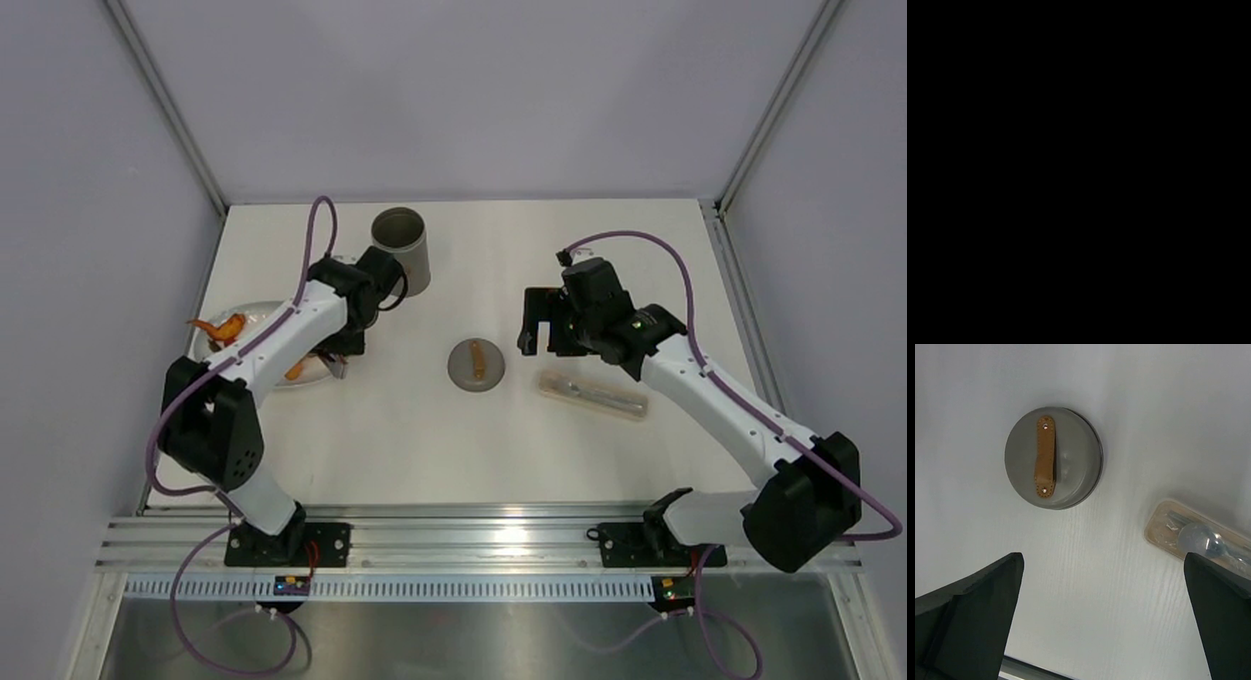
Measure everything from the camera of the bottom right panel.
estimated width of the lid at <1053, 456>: 10.6cm
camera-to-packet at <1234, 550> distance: 27.0cm
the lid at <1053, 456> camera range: 28.3cm
